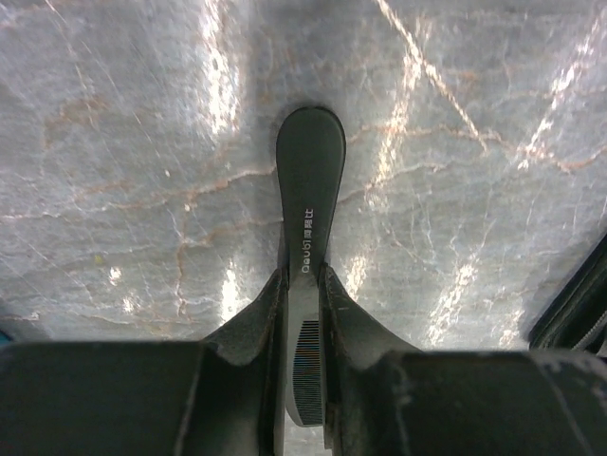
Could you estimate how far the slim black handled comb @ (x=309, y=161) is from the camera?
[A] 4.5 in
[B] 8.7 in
[A] 4.5 in

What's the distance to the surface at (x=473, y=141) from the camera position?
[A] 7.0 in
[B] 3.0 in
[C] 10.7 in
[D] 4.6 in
[D] 4.6 in

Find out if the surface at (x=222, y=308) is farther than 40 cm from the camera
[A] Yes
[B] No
[B] No

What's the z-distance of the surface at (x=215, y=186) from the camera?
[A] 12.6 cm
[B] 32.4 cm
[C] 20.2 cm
[A] 12.6 cm

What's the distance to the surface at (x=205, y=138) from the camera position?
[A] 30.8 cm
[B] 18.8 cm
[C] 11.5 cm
[C] 11.5 cm

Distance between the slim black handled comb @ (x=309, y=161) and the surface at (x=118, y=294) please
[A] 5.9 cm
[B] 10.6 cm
[B] 10.6 cm

